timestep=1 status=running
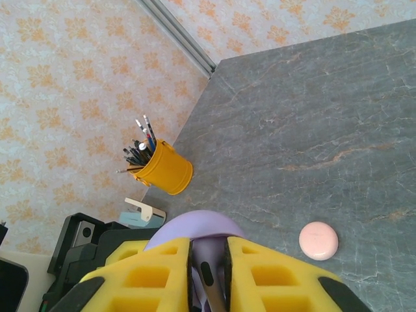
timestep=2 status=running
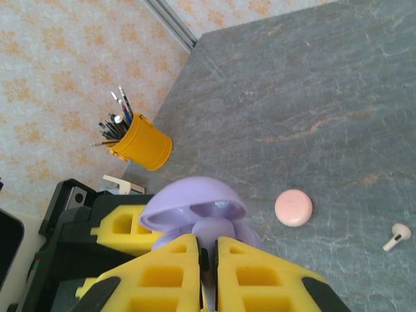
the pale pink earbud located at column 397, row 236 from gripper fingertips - 25.6 cm
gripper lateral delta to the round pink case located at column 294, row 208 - right: 10.8 cm
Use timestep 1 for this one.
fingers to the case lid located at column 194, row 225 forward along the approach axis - 0.6 cm
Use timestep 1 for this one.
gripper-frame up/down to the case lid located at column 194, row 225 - up: 0.6 cm
